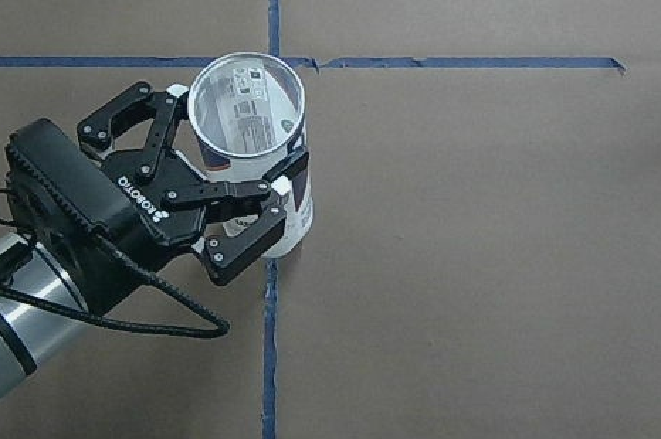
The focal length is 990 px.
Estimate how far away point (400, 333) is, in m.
0.811
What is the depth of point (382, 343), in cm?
81.0
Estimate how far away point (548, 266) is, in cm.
82.9
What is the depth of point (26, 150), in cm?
53.9
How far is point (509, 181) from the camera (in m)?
0.857
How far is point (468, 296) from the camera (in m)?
0.822
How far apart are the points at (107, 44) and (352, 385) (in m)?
0.376
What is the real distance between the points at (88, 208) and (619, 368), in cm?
48.2
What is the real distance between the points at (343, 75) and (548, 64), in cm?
18.5
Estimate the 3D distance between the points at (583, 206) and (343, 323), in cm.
23.2
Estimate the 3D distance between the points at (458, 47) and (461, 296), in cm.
23.3
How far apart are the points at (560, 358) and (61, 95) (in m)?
0.485
